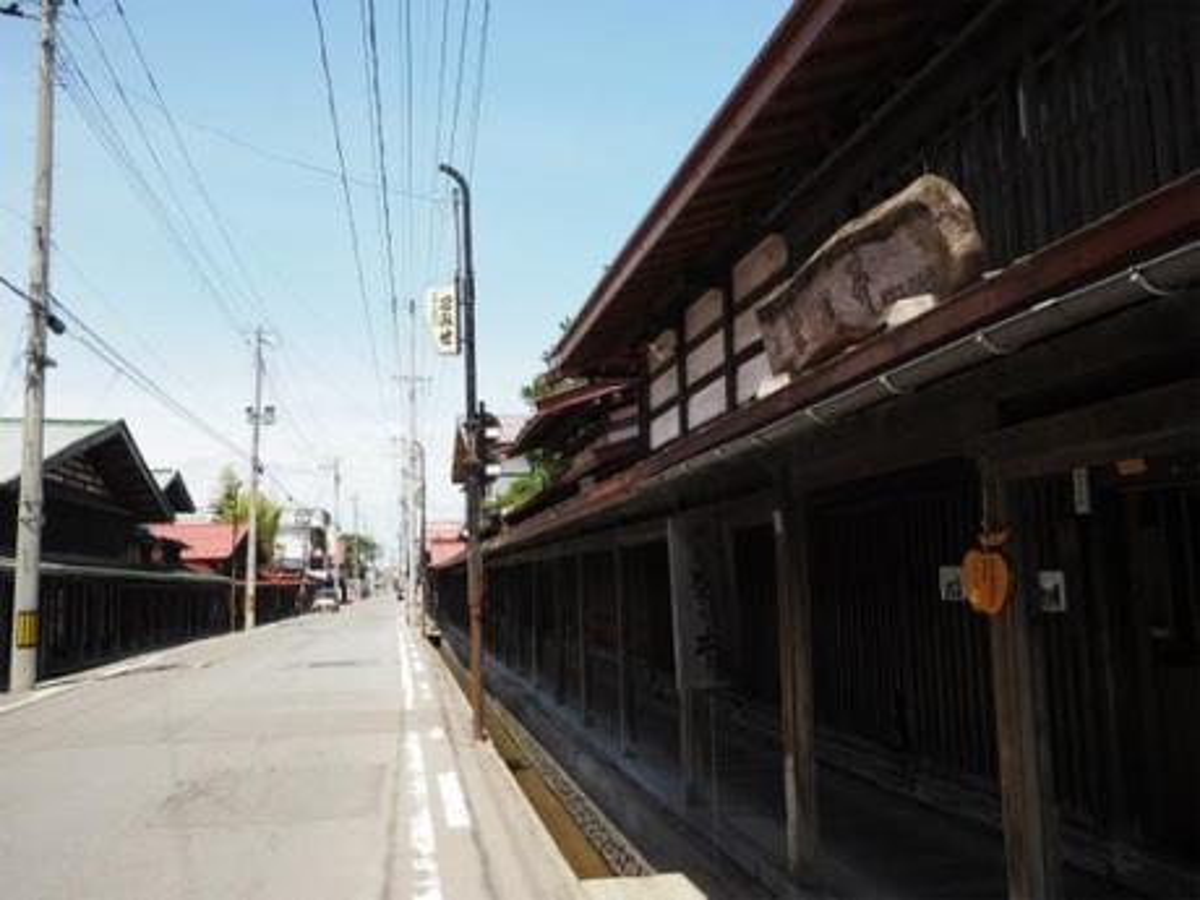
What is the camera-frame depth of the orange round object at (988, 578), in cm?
480.5
